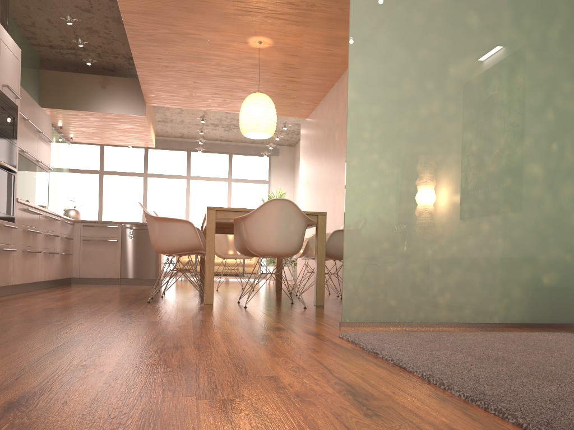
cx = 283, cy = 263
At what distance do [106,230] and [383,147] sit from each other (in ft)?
16.8

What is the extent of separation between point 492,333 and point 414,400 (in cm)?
144

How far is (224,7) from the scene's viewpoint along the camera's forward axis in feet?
15.5

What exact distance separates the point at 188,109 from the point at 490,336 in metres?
8.68

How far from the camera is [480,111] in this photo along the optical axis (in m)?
2.96

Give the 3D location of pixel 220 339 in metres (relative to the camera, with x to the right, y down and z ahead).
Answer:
(-0.28, 0.34, 2.23)

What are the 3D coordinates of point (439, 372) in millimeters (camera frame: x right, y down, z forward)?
(488, 341, 1544)

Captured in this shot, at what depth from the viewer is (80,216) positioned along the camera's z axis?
23.4 ft

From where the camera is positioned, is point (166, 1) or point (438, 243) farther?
point (166, 1)

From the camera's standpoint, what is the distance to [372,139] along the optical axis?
2.84 meters

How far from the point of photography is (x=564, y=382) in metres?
1.45

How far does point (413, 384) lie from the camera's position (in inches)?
57.1

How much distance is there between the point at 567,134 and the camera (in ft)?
10.1

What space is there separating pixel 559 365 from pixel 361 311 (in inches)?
48.5

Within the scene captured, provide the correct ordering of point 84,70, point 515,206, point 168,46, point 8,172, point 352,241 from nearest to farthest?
point 352,241
point 515,206
point 8,172
point 168,46
point 84,70

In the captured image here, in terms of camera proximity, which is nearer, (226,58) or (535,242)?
(535,242)

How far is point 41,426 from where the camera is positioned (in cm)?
100

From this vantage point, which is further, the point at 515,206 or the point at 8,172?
the point at 8,172

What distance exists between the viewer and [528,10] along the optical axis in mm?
3025

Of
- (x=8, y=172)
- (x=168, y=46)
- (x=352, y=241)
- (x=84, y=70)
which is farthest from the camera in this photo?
(x=84, y=70)

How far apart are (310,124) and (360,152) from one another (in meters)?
5.40

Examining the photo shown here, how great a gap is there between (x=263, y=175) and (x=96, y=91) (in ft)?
18.0

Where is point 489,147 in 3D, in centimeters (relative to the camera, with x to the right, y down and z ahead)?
(124, -70, 297)
